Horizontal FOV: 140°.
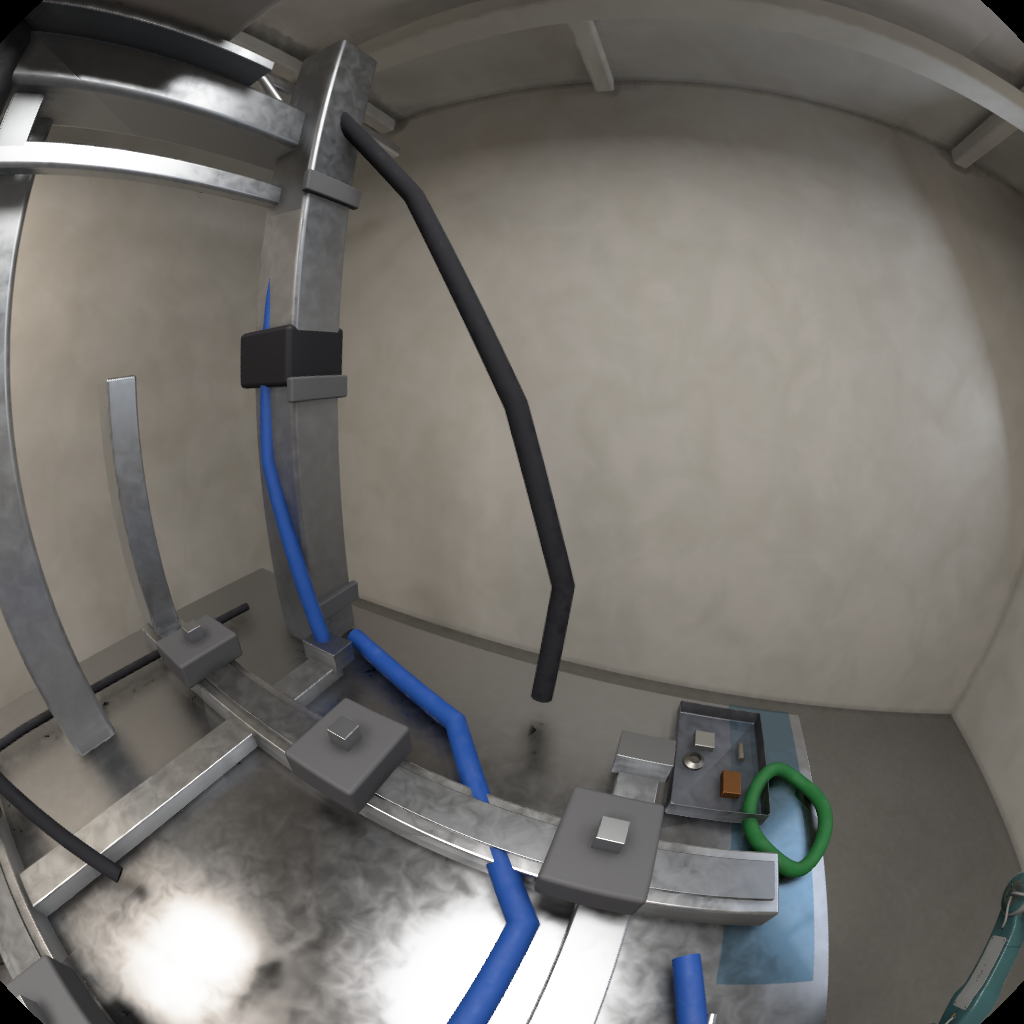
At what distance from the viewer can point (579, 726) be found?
1.21 meters

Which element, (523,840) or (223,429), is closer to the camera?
(523,840)

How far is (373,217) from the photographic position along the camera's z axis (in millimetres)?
2413

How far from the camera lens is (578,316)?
2168 millimetres

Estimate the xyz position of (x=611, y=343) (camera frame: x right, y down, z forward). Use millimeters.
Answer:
(552, -934, 2149)

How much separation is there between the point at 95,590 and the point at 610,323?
3.49 meters

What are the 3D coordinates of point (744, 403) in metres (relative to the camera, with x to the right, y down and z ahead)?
(1.255, -0.585, 1.968)

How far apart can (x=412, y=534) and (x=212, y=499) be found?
1.54 m

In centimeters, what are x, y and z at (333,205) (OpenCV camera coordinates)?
(-59.8, -102.6, 104.9)

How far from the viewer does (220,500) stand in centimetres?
253.6

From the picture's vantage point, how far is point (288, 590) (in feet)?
4.66

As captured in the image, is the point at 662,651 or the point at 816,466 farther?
the point at 662,651

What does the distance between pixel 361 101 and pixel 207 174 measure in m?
0.66

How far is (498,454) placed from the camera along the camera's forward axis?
2589 mm

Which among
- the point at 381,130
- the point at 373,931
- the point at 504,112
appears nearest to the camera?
the point at 373,931

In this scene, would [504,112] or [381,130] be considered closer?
[504,112]

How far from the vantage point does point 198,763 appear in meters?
0.78

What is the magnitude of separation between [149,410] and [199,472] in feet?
1.95

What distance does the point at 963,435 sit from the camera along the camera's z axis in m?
1.41

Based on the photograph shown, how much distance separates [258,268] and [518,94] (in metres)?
2.22

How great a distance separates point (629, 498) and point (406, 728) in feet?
5.97

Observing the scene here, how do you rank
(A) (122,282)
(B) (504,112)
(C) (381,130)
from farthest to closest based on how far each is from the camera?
(C) (381,130)
(B) (504,112)
(A) (122,282)

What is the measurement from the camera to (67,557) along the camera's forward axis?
4.681ft
